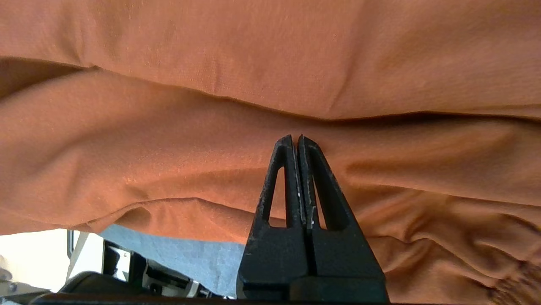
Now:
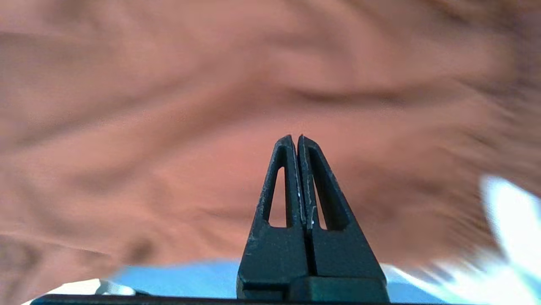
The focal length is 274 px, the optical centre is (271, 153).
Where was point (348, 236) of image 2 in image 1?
on the gripper
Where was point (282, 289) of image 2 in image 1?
on the gripper
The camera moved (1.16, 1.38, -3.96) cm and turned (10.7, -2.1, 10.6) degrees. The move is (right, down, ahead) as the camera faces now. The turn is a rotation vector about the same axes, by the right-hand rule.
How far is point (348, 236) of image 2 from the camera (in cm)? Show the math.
Same point in image 1: it moves with the camera, so can't triangulate
Depth by eye: about 7.9 cm
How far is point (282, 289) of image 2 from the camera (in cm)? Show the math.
Same point in image 1: it moves with the camera, so can't triangulate
Depth by eye: about 6.9 cm
